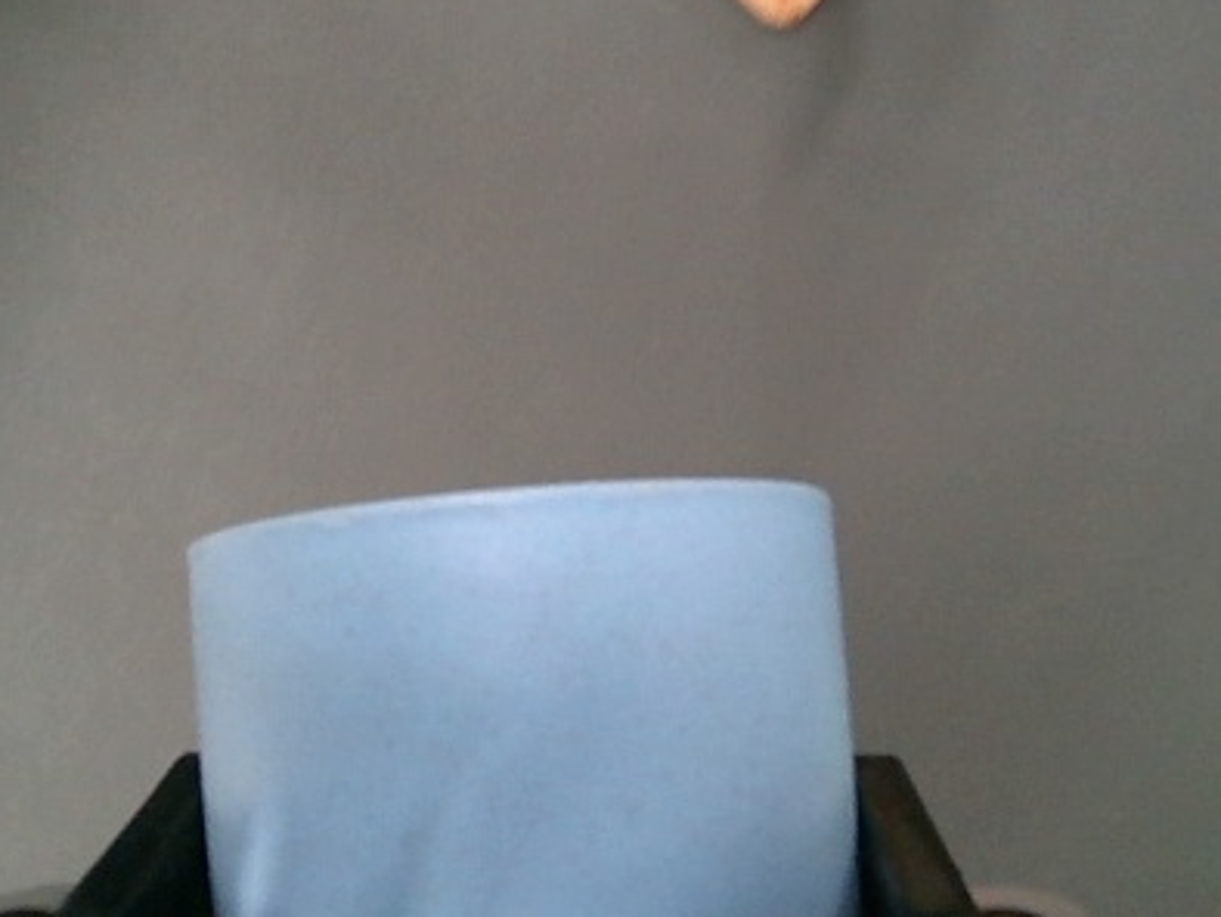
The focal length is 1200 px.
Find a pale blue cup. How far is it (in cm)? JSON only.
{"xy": [531, 803], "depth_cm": 11.4}
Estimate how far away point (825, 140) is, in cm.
50.4
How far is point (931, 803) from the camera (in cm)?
57.5
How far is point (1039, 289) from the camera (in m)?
0.516
